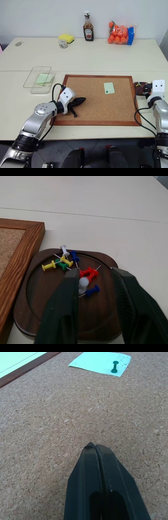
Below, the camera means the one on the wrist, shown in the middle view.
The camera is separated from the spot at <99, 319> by 4.4 in.
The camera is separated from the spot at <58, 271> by 5.6 in.
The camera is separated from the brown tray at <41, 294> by 4.8 in.
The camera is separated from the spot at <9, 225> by 7.0 in.
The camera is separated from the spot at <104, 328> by 4.2 in.
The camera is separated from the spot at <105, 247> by 7.4 in.
